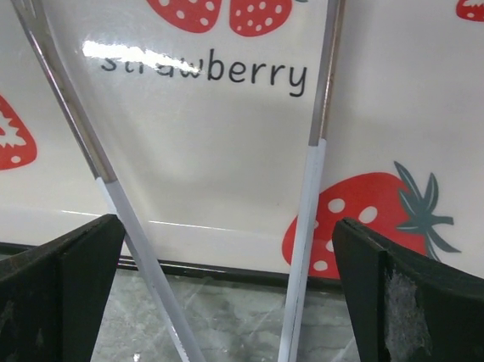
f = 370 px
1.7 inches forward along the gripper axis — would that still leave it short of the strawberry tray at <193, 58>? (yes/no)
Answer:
Yes
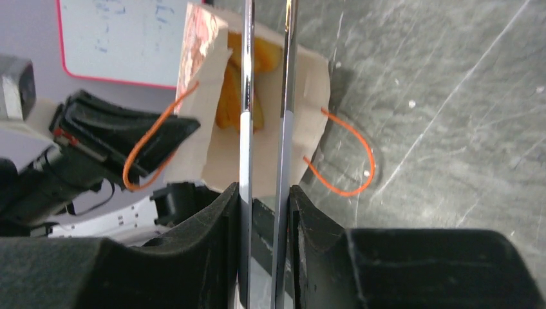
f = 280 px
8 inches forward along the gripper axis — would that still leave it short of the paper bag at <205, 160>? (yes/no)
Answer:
No
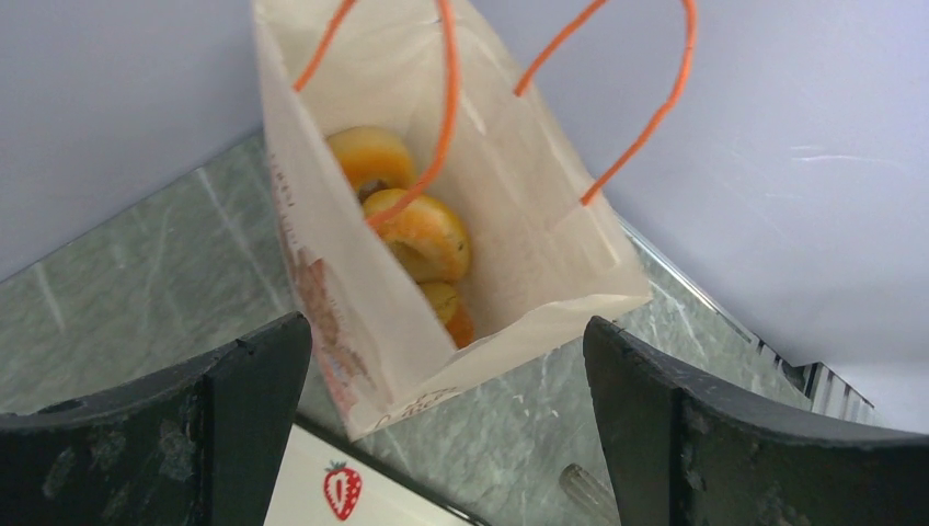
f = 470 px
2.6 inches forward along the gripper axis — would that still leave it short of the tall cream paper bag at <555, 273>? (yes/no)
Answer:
Yes
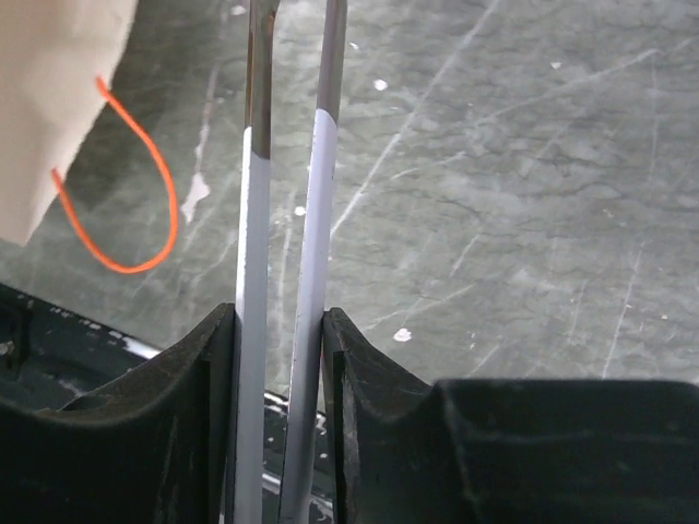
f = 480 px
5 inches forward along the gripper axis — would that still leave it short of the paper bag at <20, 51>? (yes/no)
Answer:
Yes
